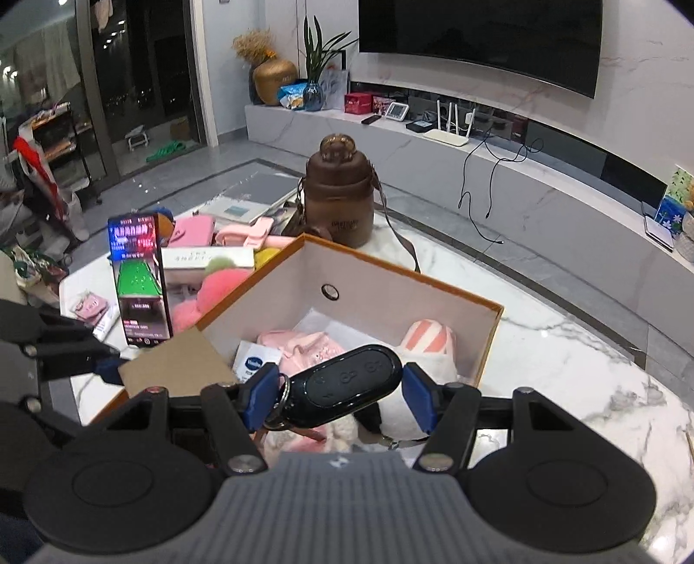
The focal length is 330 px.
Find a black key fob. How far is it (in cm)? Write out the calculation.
Location: (336, 388)
Endpoints: (281, 412), (399, 360)
Size in the image = √((399 − 281)² + (412 − 360)²) = 129 px
Actual size ≈ 5.8 cm
Distance = focal length × actual size / size in the image = 330 × 5.8 / 129 = 14.8 cm
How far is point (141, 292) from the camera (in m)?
0.322
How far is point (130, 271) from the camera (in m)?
0.316
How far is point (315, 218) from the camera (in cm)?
47.5
